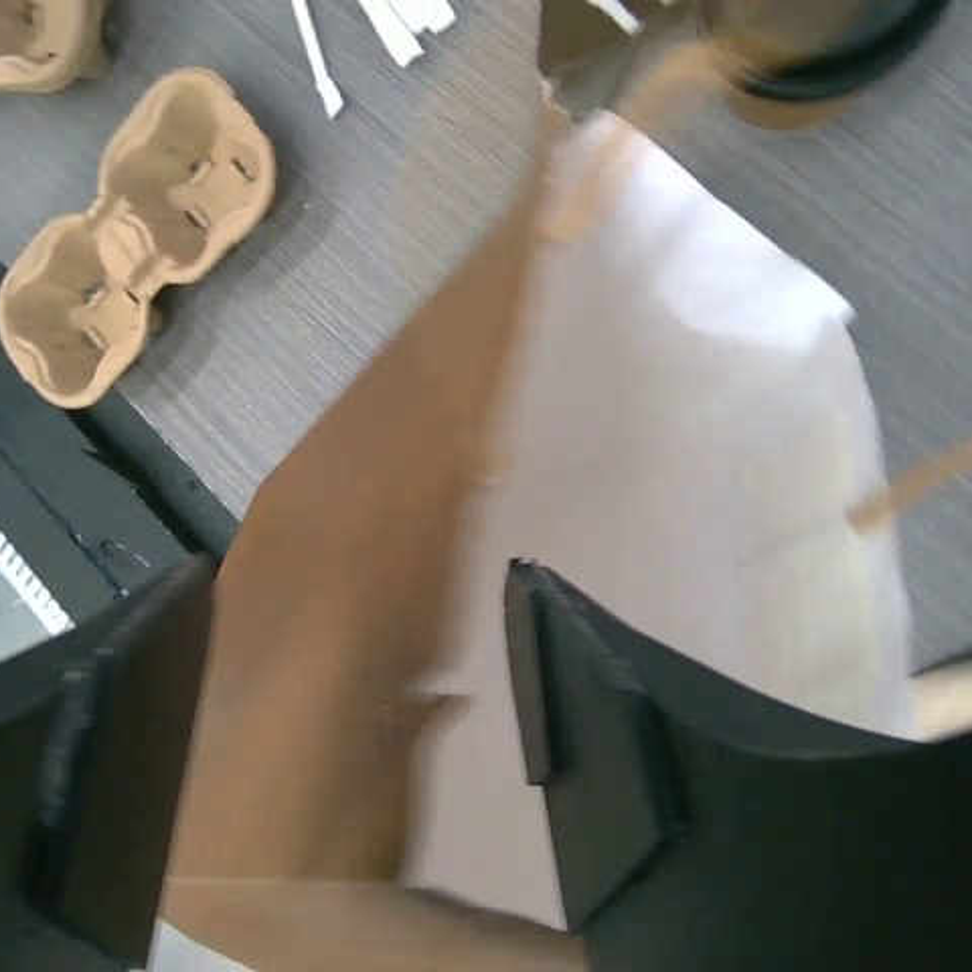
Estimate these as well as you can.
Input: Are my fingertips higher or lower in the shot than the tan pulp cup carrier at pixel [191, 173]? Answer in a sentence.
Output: The fingertips are lower in the shot.
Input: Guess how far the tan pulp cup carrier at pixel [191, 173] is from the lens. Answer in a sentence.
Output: It's about 48.8cm away.
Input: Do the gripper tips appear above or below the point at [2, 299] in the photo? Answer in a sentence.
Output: The gripper tips appear below the point at [2, 299] in the photo.
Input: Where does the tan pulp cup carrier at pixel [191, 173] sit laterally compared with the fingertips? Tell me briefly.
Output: Looks like 11.3cm left.
